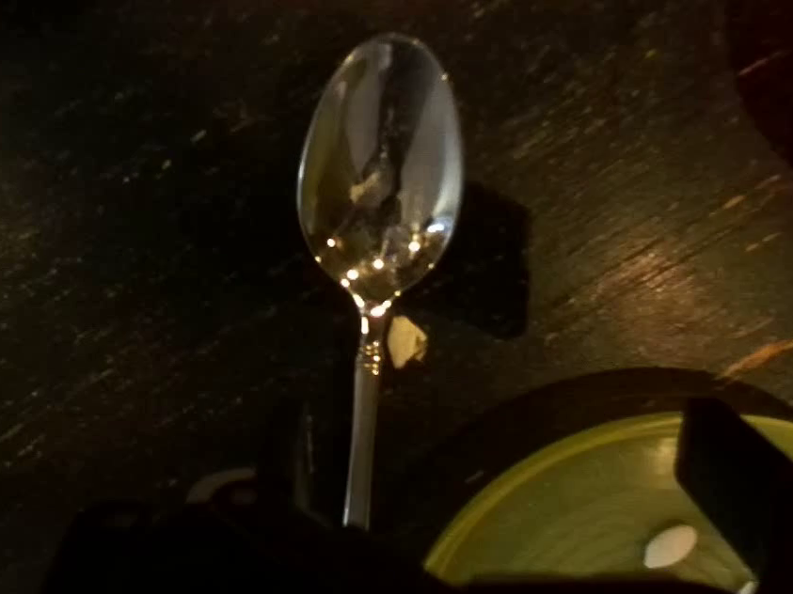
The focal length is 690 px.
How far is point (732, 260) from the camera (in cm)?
20.4
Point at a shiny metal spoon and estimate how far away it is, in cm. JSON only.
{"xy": [382, 169], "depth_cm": 17.9}
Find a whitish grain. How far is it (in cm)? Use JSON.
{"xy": [670, 545], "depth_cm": 23.1}
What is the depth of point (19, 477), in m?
0.219
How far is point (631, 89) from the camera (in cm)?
18.7
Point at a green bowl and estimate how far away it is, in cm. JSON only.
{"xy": [561, 499], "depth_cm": 22.5}
